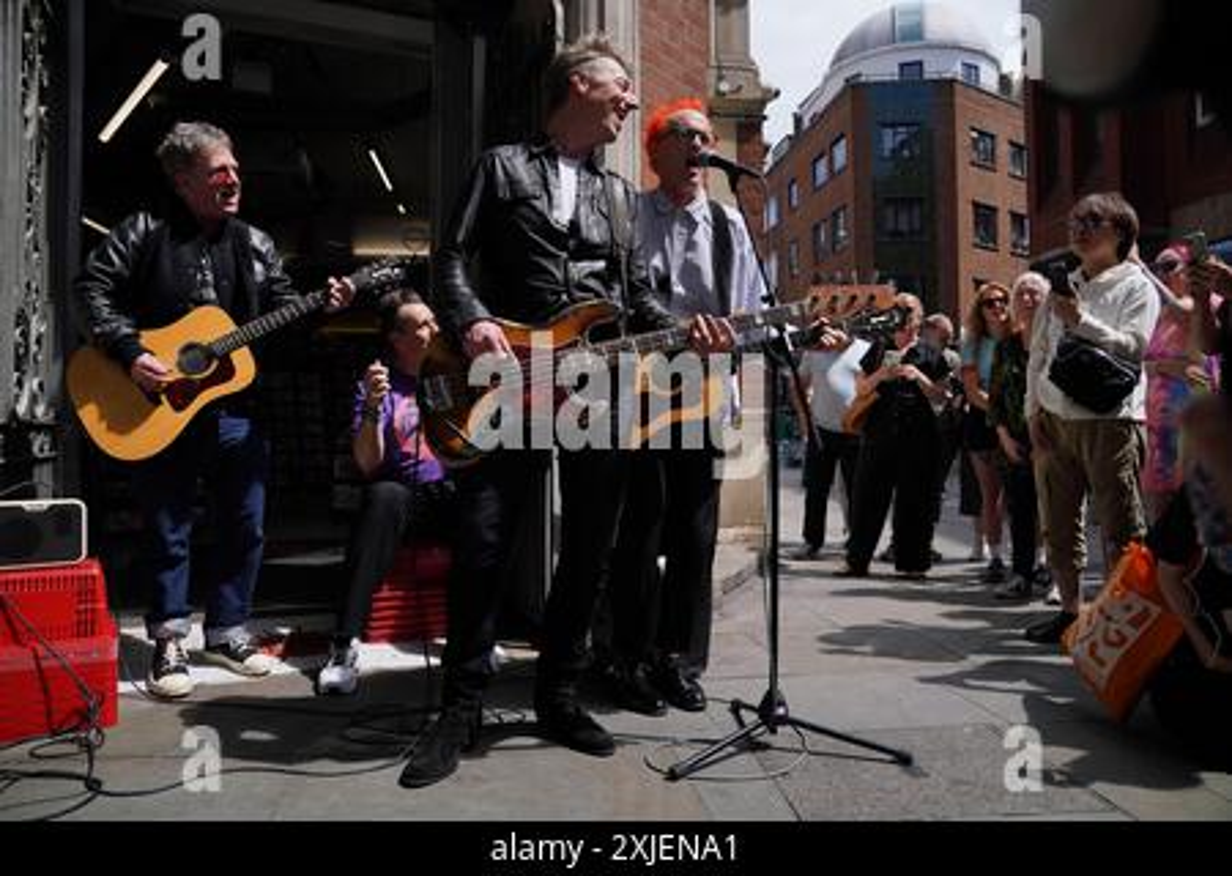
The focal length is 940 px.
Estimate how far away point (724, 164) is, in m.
3.22
